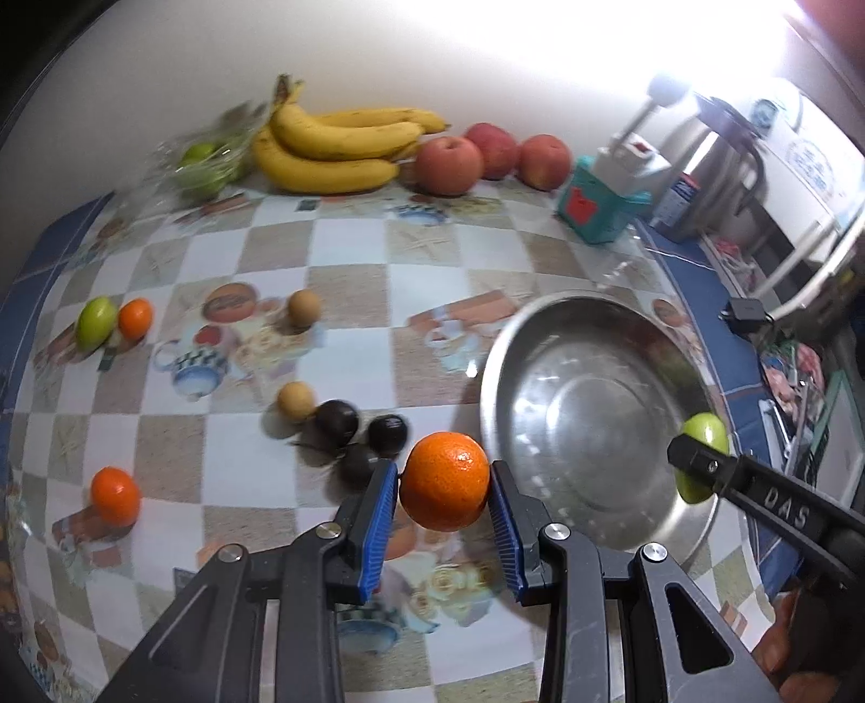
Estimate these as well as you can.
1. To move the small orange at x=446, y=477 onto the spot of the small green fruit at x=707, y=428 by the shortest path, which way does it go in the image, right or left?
right
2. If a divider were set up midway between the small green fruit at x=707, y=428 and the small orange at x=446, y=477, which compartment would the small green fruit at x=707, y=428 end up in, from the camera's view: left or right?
right
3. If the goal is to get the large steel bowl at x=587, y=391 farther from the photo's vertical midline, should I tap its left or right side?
left
